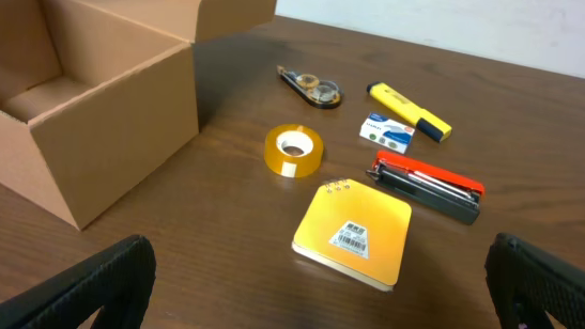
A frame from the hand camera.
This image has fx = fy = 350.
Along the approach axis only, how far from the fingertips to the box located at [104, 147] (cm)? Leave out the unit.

14

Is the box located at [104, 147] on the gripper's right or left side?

left

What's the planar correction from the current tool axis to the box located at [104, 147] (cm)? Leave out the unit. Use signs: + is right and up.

[-15, -4]

